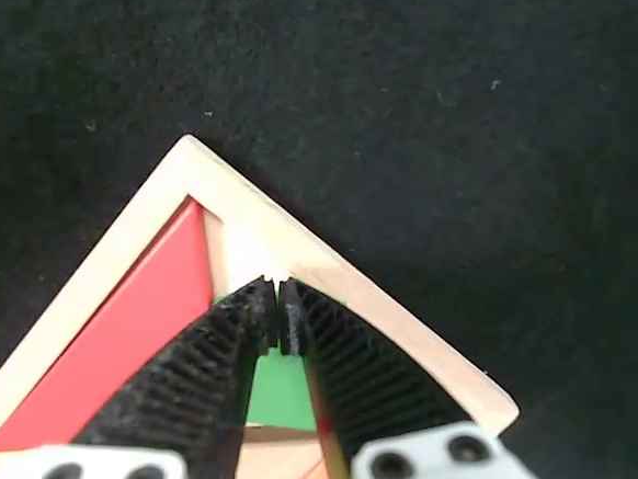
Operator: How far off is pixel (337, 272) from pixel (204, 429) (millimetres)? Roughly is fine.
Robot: 64mm
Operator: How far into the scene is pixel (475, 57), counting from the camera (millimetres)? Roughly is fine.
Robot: 127mm
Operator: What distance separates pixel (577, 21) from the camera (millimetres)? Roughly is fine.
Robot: 126mm
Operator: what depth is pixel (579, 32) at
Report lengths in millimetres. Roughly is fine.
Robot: 127mm
